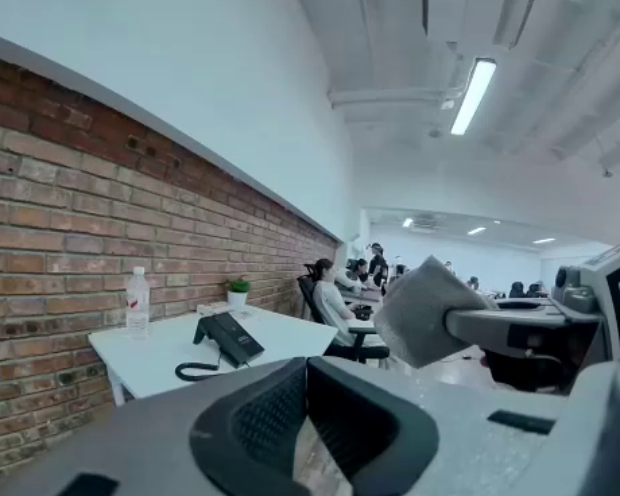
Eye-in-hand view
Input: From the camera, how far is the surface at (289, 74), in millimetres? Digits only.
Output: 1141
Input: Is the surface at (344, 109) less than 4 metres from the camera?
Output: yes
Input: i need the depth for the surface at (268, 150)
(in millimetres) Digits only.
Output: 1063
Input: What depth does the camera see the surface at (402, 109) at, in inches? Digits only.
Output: 86.9
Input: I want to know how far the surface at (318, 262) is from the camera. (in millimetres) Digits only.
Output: 1776
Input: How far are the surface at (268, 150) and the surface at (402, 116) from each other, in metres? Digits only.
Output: 2.276
